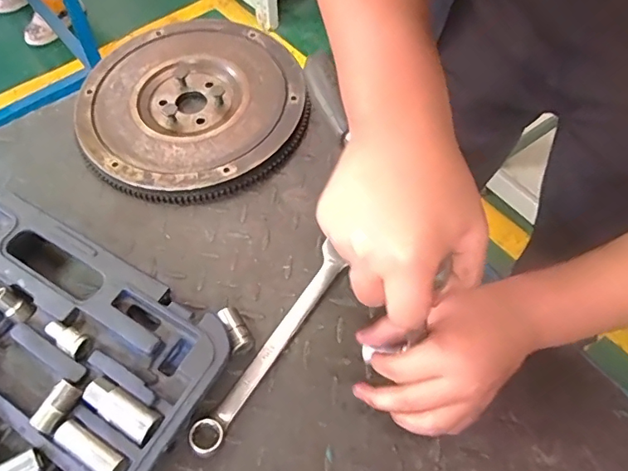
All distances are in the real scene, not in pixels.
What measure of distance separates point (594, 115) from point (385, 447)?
1.265 feet

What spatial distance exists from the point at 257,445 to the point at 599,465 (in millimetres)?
264

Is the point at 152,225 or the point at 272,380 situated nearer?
the point at 272,380

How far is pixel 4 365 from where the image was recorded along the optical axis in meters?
0.402

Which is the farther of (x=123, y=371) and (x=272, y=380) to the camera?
(x=272, y=380)

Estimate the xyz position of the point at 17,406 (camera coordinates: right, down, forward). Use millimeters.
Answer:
(-244, 140, 368)

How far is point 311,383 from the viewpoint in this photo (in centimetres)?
41.5

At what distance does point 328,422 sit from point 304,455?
0.032 metres

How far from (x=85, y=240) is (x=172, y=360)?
0.142 m

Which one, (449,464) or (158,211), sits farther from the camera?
(158,211)

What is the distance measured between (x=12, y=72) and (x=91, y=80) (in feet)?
4.794

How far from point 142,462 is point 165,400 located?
1.85 inches

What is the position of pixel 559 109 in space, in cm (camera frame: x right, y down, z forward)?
(25.6, -13.3, 54.8)

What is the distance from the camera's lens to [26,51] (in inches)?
68.20

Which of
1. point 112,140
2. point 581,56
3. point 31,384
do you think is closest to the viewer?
point 31,384

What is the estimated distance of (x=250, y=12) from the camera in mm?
1886

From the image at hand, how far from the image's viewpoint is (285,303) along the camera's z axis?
1.491 ft

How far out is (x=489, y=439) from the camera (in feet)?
1.299

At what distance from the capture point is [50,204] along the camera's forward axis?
0.514m

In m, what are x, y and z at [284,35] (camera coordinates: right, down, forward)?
(-0.115, -0.703, 1.729)

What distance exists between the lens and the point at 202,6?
1822 mm

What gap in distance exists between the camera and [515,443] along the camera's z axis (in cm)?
39.5

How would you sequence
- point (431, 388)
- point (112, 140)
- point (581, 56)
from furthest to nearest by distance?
point (112, 140) > point (581, 56) > point (431, 388)
